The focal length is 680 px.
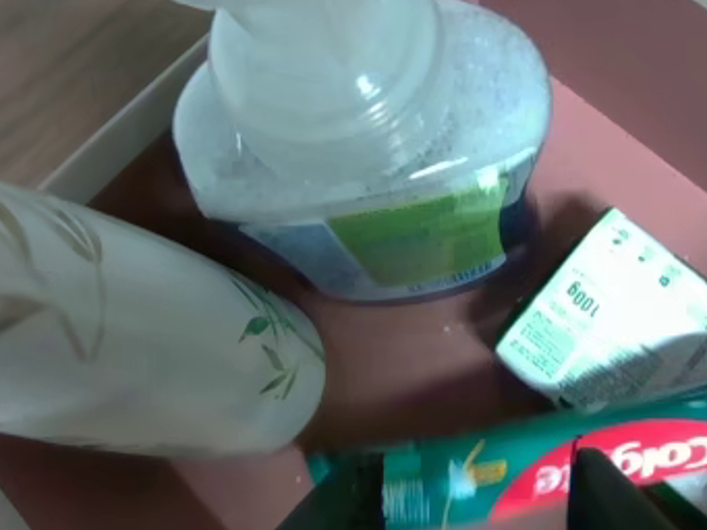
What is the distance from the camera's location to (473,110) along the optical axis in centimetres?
12.9

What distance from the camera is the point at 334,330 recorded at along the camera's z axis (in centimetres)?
23.0

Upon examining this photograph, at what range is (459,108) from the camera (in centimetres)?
12.8

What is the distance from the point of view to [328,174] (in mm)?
125

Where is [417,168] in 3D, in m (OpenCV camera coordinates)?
(0.013, -0.019, 0.129)

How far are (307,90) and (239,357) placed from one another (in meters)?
0.054

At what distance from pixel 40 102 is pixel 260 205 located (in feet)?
0.623

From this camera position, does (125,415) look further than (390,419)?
No

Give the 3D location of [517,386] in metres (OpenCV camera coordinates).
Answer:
(0.053, 0.039, 0.212)

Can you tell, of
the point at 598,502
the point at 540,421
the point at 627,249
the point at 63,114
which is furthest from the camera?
the point at 63,114

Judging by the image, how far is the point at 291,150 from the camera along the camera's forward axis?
11.9cm

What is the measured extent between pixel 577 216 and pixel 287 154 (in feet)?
0.438

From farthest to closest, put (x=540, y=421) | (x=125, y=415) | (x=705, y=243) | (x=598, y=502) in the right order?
(x=705, y=243) > (x=540, y=421) > (x=125, y=415) > (x=598, y=502)

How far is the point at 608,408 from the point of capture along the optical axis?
162 mm

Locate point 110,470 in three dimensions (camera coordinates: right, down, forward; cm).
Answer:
(-6.4, 5.5, 19.3)

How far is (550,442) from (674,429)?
0.101 ft

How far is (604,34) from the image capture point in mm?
186

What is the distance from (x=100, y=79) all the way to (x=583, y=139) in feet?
0.624

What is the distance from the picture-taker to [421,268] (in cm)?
17.8

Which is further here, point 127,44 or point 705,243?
point 127,44

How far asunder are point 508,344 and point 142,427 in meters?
0.099

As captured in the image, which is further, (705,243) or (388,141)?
(705,243)

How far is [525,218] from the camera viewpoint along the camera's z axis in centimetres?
18.4
